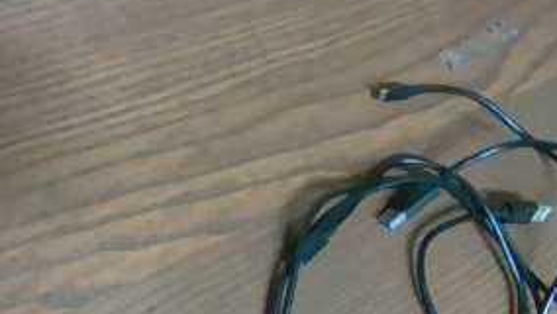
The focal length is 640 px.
please estimate depth for the surface at (544, 299) Answer: 406 millimetres
please estimate depth for the surface at (424, 228) Answer: 404 millimetres
please estimate depth for the surface at (59, 287) Answer: 300 millimetres
please estimate depth for the surface at (252, 159) Answer: 368 millimetres
please estimate depth for the surface at (138, 132) Answer: 344 millimetres
please estimate depth for the surface at (408, 185) Answer: 406 millimetres
How far back from the lens is the surface at (202, 171)? Answer: 353 millimetres
Report the point-to-point distance between the surface at (59, 287) and the surface at (138, 132). Answer: 93 millimetres
